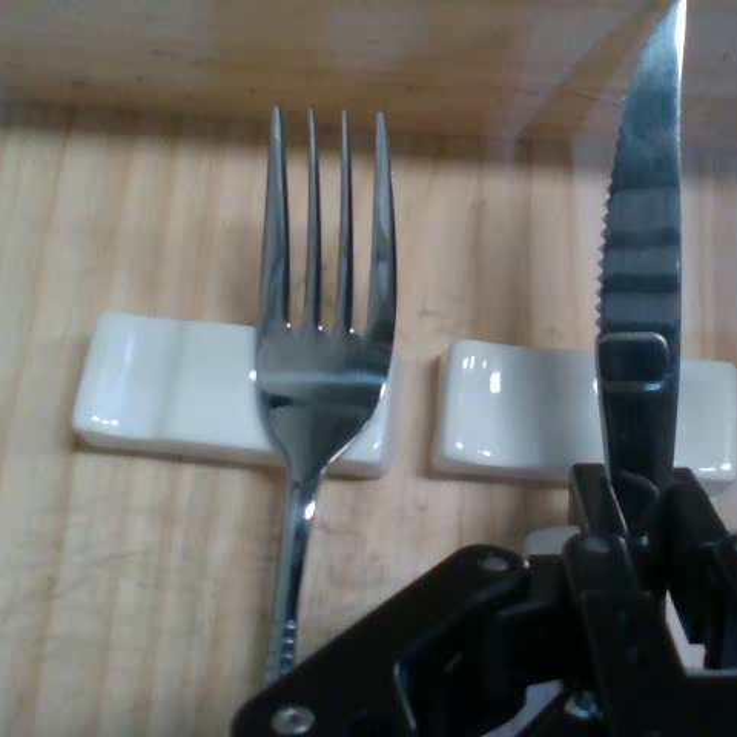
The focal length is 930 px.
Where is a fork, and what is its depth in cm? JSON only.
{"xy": [326, 338], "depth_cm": 21.7}
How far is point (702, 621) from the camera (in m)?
0.14
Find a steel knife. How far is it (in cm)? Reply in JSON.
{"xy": [644, 232], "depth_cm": 17.1}
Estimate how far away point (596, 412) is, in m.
0.22
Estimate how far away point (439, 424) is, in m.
0.22
